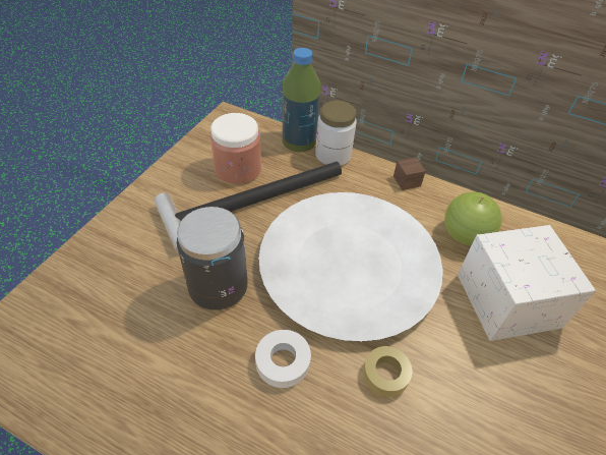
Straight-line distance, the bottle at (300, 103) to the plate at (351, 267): twenty-nine centimetres.
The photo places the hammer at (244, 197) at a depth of seventy-seven centimetres.
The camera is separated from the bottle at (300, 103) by eighty centimetres.
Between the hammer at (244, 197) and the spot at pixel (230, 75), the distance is one hundred ninety-four centimetres.
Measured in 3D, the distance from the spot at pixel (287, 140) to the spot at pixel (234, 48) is two hundred seven centimetres.
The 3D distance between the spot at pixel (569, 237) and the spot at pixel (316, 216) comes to forty-one centimetres.
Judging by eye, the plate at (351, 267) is seventy-one centimetres from the camera.
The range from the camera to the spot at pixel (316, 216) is seventy-six centimetres.
